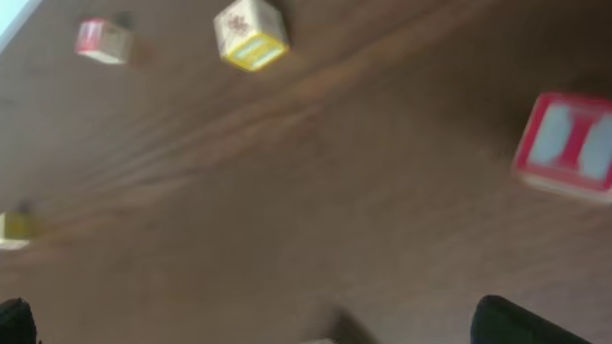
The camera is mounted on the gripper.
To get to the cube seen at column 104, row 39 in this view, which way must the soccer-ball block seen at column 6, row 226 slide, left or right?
right
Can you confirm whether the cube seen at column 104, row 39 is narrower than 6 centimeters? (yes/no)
yes
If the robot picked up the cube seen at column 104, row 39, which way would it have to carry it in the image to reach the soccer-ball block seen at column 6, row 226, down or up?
down
